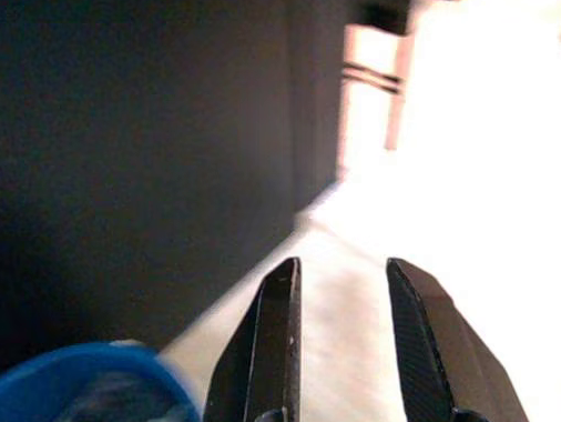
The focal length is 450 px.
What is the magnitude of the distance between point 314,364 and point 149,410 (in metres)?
0.305

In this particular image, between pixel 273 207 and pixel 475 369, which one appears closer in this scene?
pixel 475 369

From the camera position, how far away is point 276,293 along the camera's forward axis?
0.083 meters

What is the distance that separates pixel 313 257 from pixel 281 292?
785mm

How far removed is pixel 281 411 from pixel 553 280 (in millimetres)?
902

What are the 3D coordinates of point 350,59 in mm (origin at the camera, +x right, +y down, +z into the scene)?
(115, -246, 731)

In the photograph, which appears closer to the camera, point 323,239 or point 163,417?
point 163,417

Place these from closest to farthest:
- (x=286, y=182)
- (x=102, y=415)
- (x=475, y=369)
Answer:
(x=475, y=369) → (x=102, y=415) → (x=286, y=182)

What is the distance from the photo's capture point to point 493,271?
823 mm

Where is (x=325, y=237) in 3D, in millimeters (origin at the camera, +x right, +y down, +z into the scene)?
(89, 51, 885)

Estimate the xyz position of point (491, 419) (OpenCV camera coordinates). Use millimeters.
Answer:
(30, 30, 63)

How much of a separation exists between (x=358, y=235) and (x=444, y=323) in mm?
815

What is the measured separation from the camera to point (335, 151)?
2.684 feet

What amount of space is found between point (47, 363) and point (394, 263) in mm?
504

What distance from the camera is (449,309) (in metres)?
0.083

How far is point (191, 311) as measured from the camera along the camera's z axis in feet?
2.478

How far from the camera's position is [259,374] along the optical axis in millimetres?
71

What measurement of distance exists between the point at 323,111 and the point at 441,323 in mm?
700

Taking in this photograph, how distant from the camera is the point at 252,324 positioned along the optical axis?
0.082m

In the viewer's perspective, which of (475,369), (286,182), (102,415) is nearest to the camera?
(475,369)

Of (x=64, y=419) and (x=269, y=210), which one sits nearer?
(x=64, y=419)

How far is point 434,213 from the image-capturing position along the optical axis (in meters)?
0.911

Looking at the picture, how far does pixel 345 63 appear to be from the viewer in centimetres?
72.6
